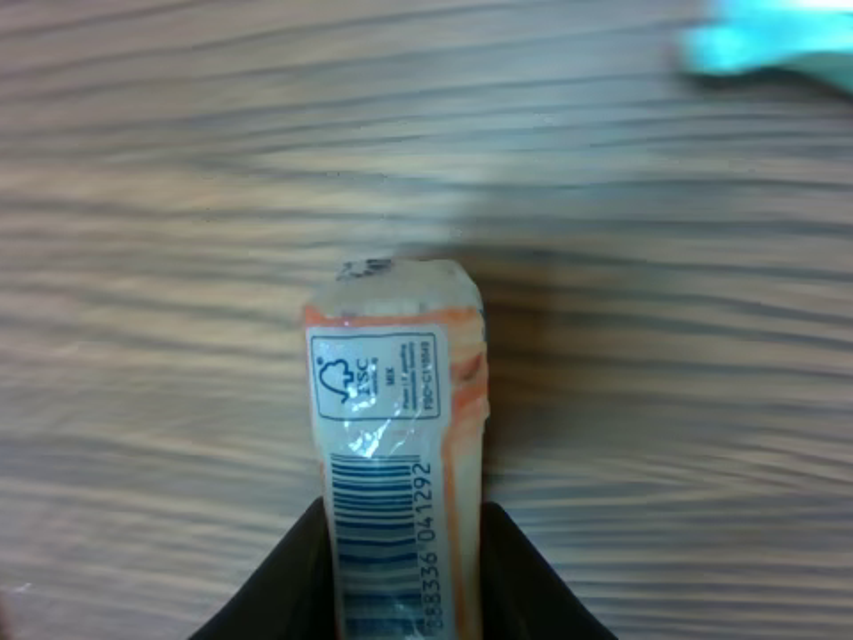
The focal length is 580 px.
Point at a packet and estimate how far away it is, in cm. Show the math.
Position in the image: (393, 320)
Endpoints: (319, 453), (481, 447)
Span in the image = sqrt((481 - 319)**2 + (453 - 447)**2) = 162 px
True span ~ 2.2 cm
Depth = focal length * true span / span in the image = 580 * 2.2 / 162 = 7.9 cm
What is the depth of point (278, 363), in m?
0.14
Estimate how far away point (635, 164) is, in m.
0.12
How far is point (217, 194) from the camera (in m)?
0.14
